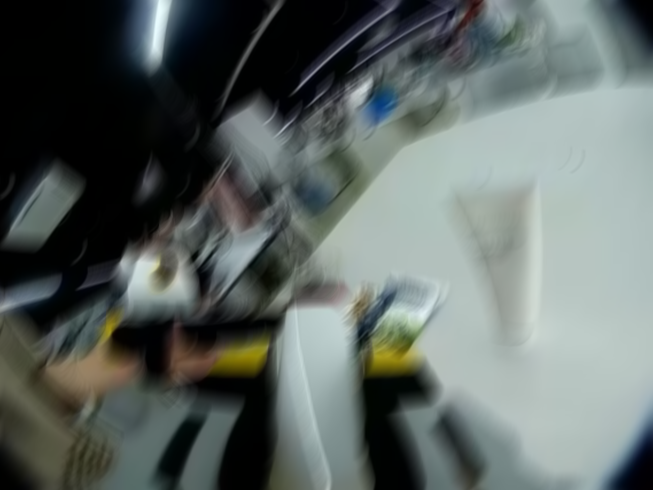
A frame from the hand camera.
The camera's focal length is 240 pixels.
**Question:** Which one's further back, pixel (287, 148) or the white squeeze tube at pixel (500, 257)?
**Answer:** pixel (287, 148)

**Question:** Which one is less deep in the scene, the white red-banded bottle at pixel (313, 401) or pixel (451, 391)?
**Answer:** white red-banded bottle at pixel (313, 401)

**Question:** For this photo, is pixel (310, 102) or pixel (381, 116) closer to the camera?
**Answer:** pixel (381, 116)

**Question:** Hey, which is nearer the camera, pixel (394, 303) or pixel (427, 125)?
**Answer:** pixel (394, 303)

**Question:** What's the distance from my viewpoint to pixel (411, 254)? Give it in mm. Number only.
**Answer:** 425

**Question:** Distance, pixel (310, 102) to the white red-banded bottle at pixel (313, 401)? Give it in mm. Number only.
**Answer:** 6131

